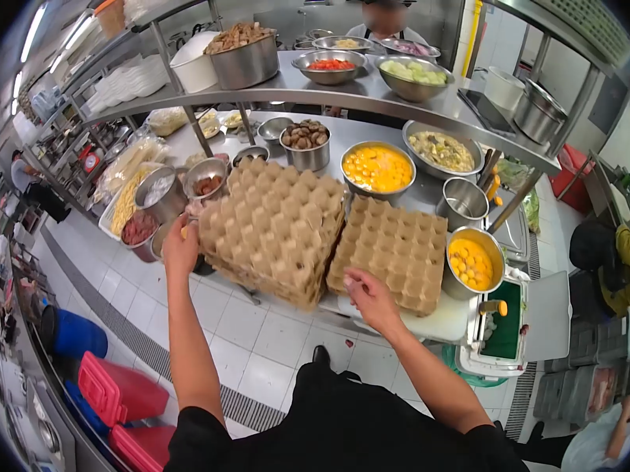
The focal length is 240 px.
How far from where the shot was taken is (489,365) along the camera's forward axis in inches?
25.73

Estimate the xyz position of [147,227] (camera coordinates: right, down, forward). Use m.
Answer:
(-0.599, -0.034, 0.717)

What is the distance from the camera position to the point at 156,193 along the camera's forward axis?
69.2cm

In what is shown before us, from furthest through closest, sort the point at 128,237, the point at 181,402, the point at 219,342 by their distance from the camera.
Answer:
the point at 219,342 > the point at 128,237 > the point at 181,402

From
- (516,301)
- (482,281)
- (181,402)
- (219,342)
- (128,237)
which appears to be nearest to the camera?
(181,402)

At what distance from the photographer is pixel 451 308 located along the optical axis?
2.003 ft

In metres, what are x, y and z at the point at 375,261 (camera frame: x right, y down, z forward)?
(0.153, 0.064, 0.604)

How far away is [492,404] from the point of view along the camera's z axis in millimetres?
1031

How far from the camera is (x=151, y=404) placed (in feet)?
2.669

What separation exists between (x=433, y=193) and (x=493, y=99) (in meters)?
0.460

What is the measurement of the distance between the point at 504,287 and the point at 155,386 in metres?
2.000

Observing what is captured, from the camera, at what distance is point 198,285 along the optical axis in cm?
163.5

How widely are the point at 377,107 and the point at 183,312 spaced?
30.48 inches

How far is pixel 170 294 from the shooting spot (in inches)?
14.80

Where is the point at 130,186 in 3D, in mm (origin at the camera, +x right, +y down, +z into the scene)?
(-818, -226, 835)

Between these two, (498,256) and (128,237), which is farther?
(128,237)

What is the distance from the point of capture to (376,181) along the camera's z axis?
748 mm

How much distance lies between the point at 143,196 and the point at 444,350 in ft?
4.156

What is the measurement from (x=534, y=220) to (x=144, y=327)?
145.20 inches

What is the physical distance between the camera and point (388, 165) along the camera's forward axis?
0.755 metres

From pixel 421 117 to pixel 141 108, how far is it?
145.0 cm

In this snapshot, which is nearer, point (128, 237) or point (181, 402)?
point (181, 402)

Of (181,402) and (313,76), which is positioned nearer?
(181,402)
